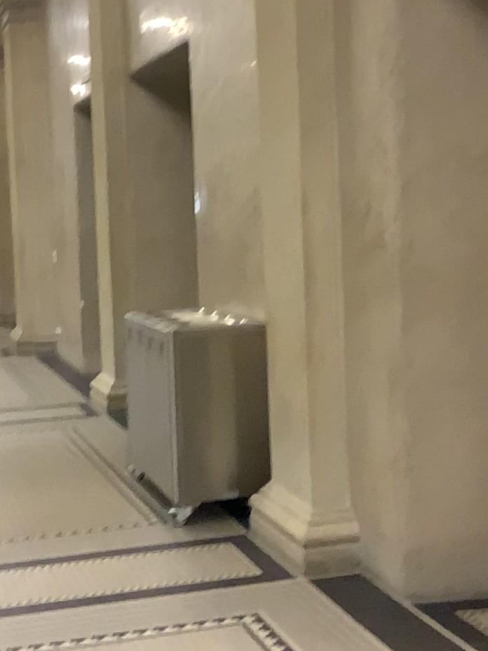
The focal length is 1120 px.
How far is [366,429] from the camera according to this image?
185 inches

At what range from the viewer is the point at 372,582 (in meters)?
4.80

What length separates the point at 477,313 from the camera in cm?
463

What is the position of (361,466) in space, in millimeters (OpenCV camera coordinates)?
(490, 585, 4770)

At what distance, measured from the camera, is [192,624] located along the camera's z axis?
4.44 metres

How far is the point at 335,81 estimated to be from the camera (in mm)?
4843

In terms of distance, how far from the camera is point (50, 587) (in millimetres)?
4809

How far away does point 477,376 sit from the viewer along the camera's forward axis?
15.3ft

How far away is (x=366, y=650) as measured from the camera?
4.17 metres

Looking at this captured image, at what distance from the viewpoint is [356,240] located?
15.3ft
